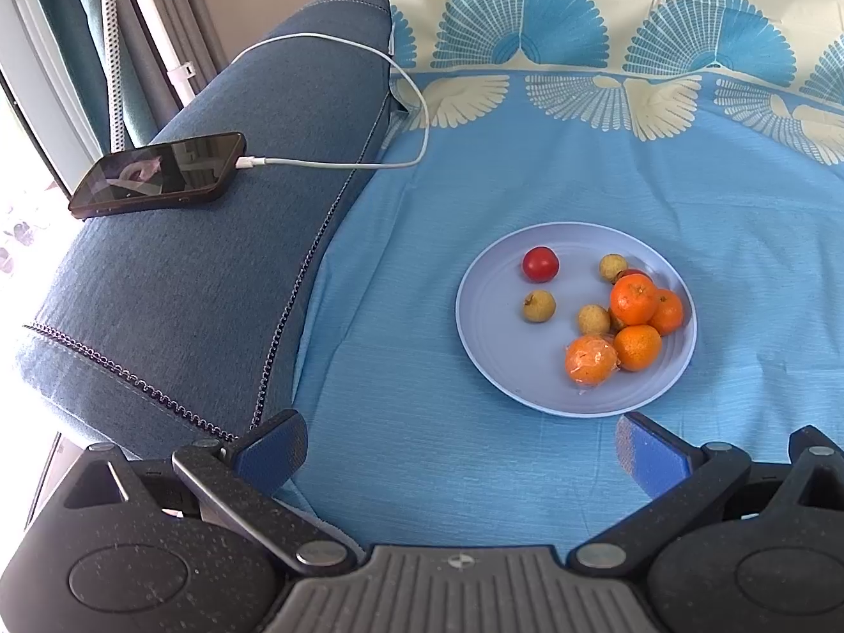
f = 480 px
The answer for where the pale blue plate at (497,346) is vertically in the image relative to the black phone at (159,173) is down.
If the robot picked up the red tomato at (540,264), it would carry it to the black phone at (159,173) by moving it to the left in the frame.
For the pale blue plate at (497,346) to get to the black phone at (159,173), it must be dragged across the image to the left.
